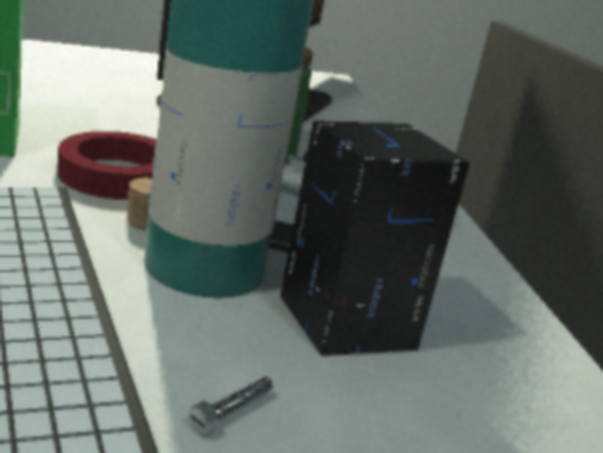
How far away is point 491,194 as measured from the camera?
1.151 metres

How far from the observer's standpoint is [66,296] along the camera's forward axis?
436mm

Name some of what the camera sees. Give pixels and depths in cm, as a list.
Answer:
- bolt (211, 415): 37.5 cm
- box (370, 235): 43.8 cm

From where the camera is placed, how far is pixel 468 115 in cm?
125.1

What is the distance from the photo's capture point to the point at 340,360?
0.467 meters

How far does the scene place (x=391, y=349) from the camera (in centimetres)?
48.4

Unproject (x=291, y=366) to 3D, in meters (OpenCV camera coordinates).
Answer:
(-0.007, 0.081, 0.450)

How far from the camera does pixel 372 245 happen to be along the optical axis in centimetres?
44.2

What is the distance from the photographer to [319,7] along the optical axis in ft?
3.650

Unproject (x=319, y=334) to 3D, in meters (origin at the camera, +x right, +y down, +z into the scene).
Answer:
(0.009, 0.065, 0.466)

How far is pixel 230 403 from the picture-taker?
15.38 inches
